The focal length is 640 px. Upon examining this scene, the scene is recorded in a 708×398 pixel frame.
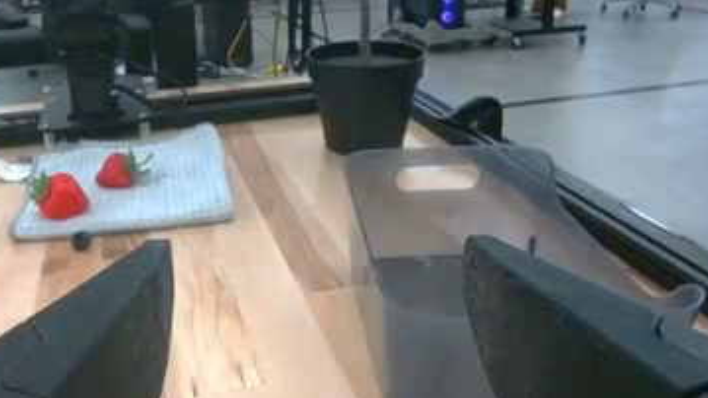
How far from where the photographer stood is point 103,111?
0.70 metres

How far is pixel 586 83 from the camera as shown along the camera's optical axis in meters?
4.00

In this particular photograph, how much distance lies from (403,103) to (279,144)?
0.456 feet

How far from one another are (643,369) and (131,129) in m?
0.69

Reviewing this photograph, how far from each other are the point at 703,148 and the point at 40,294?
3.22m

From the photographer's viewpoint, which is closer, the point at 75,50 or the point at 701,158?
the point at 75,50

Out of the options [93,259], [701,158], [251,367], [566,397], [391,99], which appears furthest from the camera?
[701,158]

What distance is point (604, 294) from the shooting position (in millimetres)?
88

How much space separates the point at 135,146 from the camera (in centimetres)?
65.4

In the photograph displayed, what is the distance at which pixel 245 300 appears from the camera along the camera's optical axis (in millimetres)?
424

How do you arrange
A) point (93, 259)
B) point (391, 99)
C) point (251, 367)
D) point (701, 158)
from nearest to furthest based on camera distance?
point (251, 367) < point (93, 259) < point (391, 99) < point (701, 158)

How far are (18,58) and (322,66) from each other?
634 millimetres

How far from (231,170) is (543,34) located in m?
4.73

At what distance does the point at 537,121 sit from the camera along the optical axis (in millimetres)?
3415

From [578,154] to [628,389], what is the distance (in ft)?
10.27

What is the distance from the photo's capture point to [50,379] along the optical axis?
0.06 metres

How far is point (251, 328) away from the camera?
398mm

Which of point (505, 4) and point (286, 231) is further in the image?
point (505, 4)

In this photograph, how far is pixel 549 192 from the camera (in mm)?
444

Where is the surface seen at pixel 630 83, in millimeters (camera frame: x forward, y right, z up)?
(3996, 1597, 687)

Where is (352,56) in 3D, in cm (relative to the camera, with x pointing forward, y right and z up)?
(69.3, -0.4, 15.5)

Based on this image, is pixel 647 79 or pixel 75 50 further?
pixel 647 79

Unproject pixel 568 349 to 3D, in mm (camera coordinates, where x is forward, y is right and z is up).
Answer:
(82, 25, -18)
